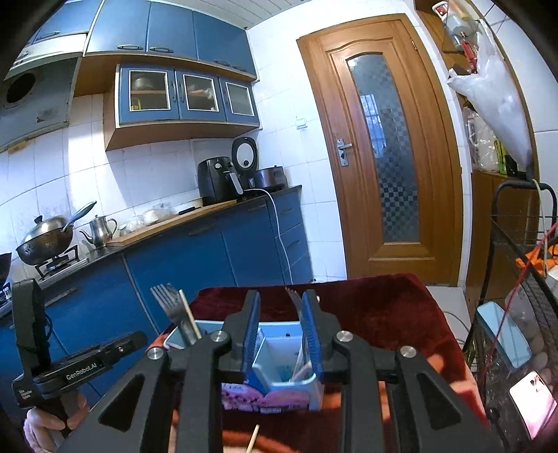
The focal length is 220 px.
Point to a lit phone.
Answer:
(532,401)

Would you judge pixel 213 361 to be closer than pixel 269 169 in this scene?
Yes

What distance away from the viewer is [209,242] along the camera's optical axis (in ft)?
3.019

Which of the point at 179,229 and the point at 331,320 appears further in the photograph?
the point at 179,229

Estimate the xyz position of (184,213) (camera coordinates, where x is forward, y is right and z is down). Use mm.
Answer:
(1048, -503, -153)

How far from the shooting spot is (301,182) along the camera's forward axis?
5.033 feet

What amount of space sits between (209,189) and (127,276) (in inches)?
29.24

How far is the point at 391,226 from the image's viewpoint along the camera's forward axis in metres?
1.274

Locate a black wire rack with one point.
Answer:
[513,277]

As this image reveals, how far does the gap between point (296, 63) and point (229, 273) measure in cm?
151.7

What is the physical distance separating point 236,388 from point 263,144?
5.477 ft

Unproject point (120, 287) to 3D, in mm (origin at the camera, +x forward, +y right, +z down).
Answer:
(578, -553, 157)

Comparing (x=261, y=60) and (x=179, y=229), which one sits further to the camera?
(x=261, y=60)

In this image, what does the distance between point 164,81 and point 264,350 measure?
1348 millimetres

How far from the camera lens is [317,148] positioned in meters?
1.369

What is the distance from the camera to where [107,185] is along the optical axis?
888 millimetres

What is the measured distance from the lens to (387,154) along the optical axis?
1.125 metres

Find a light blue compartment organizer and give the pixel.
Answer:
(300,387)

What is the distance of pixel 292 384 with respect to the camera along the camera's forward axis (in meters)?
0.186

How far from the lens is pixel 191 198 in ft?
4.517

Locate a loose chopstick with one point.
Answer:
[253, 437]
